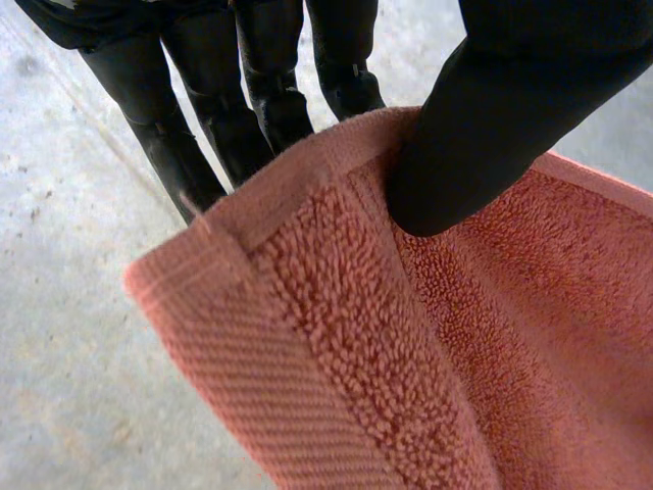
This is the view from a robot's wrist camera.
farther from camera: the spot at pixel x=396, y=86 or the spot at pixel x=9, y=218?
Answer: the spot at pixel x=396, y=86
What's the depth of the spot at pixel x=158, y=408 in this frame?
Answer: around 0.570m
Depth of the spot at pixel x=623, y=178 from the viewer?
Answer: around 0.961m
